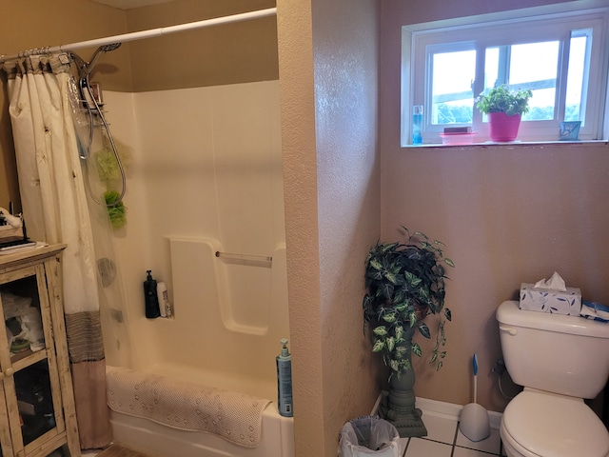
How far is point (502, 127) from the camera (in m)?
2.070
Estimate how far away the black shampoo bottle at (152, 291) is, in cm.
273.2
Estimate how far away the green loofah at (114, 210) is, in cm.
249.8
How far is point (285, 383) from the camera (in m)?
1.752
